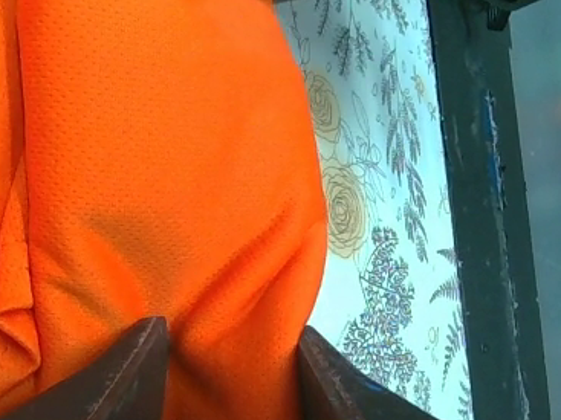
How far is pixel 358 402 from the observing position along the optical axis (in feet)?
0.304

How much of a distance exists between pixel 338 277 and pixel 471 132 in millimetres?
178

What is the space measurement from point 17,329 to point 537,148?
0.438 metres

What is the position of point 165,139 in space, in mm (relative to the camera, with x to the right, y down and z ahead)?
(-25, -15, 131)

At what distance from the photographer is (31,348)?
0.403 feet

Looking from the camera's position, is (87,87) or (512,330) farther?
(512,330)

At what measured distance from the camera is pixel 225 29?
0.468 feet

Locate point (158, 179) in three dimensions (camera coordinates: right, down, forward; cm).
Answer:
(-2.7, -0.7, 13.0)

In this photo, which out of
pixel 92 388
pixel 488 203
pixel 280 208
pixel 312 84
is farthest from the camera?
pixel 488 203

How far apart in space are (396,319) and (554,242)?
26.3cm

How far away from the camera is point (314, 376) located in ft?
0.358

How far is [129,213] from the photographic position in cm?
12.7

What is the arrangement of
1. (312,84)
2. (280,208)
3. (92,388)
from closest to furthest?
(92,388) → (280,208) → (312,84)

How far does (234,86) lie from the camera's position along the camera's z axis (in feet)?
0.467

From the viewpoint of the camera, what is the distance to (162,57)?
0.431ft

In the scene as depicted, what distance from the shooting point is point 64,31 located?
12.2 cm

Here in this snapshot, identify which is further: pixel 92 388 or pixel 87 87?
pixel 87 87

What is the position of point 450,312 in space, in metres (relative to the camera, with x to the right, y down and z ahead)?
(0.086, 0.053, 0.310)

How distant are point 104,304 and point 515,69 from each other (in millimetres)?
412

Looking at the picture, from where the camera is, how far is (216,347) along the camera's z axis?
0.134 m

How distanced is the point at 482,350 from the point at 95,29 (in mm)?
284

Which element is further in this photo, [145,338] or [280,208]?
[280,208]

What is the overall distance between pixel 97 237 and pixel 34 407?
46 millimetres
